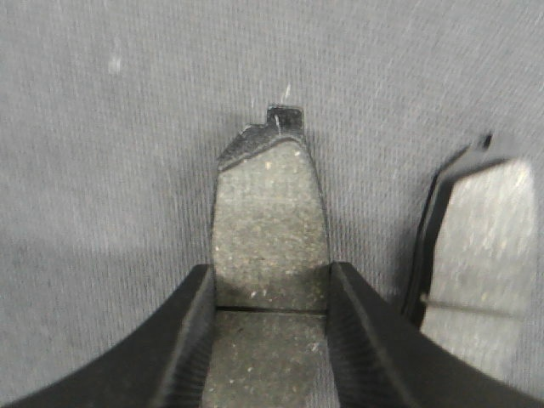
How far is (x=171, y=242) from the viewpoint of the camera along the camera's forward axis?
0.163 m

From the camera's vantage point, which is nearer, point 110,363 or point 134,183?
point 110,363

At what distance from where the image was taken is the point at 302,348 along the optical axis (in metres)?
0.131

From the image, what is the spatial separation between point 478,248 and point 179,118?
0.117m

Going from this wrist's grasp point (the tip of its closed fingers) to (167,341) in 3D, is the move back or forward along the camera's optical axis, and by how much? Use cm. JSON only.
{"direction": "back", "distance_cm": 4.1}

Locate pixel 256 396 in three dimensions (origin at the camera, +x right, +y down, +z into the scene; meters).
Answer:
(-0.005, 0.065, 0.134)

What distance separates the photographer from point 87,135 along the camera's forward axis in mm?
158

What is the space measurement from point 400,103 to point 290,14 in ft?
0.170

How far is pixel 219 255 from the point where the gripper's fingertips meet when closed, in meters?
0.020

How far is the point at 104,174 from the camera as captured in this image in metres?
0.160

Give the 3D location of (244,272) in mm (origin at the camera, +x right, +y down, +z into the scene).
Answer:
(-8, 25, 130)

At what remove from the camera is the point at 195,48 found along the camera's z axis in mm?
154

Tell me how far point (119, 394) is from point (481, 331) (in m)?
0.136

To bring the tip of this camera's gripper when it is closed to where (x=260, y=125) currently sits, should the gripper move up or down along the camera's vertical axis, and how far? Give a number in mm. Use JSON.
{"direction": "up", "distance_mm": 52}

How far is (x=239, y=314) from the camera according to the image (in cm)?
13.1

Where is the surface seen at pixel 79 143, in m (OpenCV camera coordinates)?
(-0.071, -0.017, 0.158)

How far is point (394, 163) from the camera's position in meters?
0.159

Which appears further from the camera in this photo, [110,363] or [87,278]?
[87,278]

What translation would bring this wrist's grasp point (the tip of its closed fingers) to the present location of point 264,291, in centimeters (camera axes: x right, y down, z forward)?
(-0.2, 0.2, 1.0)

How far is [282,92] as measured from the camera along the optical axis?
15.6 cm

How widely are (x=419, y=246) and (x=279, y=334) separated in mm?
61

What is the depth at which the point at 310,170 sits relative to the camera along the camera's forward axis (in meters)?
0.129

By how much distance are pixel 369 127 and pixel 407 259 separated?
0.175 feet

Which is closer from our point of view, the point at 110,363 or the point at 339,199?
the point at 110,363

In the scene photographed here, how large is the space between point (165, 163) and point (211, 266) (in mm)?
57
